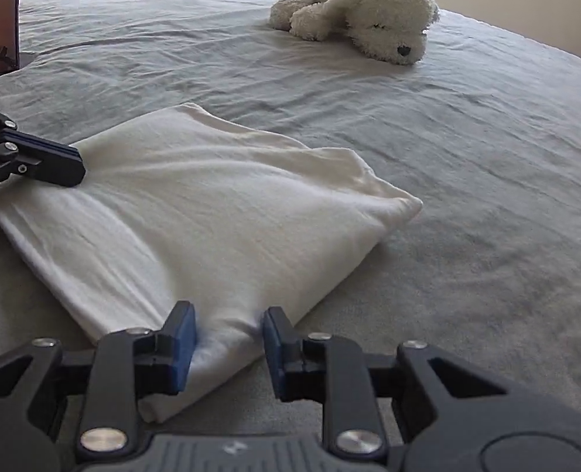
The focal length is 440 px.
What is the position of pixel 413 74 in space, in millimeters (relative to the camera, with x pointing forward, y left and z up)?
(538, -169, 210)

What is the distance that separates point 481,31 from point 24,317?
1196 mm

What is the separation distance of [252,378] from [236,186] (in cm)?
11.1

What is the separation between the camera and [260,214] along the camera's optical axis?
0.210 metres

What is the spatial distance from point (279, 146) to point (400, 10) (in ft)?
1.282

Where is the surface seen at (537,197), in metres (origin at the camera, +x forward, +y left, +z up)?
(0.309, -0.200, 0.027)

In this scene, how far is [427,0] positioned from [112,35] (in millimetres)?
454

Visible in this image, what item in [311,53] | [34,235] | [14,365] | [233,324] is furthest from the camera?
[311,53]

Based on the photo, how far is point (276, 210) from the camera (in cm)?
21.3

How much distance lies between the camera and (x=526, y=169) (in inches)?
13.68

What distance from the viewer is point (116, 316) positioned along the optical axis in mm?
143

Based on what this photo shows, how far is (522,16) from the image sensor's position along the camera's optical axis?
192.8cm

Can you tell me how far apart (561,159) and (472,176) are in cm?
15.9

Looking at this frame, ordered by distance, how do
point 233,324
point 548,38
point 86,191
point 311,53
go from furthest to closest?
point 548,38 → point 311,53 → point 86,191 → point 233,324

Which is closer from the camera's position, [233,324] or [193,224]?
[233,324]

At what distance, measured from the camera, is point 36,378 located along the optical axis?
2.63 inches

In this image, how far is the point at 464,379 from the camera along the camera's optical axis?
0.078 meters

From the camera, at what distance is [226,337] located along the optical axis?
14.4 centimetres

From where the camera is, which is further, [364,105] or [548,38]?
[548,38]

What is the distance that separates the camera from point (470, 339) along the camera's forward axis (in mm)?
187

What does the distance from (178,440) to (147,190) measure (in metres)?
0.181

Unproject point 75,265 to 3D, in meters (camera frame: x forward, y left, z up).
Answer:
(0.169, 0.090, -0.013)

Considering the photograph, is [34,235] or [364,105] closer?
[34,235]
